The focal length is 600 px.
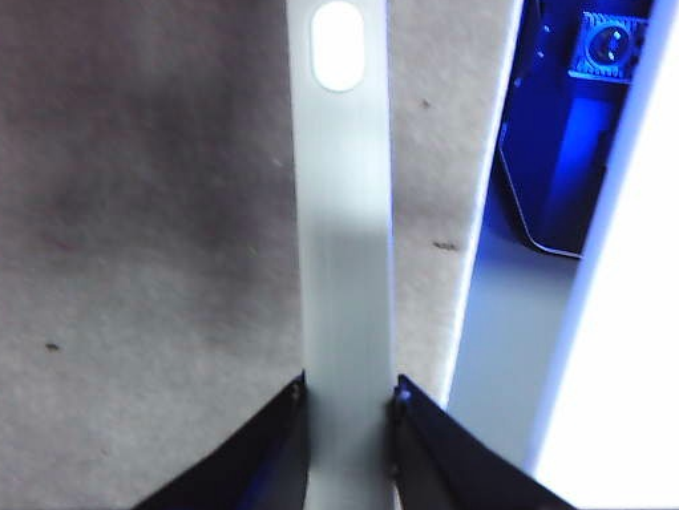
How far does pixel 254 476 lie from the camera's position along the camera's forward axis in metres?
0.089

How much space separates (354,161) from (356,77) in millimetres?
15

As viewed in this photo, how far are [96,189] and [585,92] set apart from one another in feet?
2.795

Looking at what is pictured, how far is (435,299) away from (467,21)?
0.295ft

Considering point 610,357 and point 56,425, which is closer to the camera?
point 610,357

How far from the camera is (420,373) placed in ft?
0.712

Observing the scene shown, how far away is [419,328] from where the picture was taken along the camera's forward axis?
8.40 inches

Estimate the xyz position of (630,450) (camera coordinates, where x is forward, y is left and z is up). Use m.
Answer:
(0.213, -0.105, -0.071)

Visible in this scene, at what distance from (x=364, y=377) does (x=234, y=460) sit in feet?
0.106

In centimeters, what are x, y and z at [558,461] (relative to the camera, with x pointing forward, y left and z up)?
(21.9, -8.1, -7.6)

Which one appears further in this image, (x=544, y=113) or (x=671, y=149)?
(x=544, y=113)

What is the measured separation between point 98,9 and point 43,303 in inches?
4.36

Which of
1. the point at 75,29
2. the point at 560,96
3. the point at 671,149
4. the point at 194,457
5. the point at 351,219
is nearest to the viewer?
the point at 351,219

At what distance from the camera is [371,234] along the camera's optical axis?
0.114 metres

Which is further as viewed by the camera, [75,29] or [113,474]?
[113,474]

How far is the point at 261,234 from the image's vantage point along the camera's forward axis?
0.709ft

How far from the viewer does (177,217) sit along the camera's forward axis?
0.721 ft

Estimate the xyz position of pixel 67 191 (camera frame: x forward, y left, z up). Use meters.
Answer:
(0.224, 0.099, 0.023)

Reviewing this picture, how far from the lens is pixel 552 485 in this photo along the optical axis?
222 mm

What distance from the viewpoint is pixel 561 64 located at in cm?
90.8

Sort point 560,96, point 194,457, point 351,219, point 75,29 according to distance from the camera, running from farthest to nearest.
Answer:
point 560,96 → point 194,457 → point 75,29 → point 351,219

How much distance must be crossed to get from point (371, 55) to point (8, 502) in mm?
262

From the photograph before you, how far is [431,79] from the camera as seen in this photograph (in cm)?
19.3
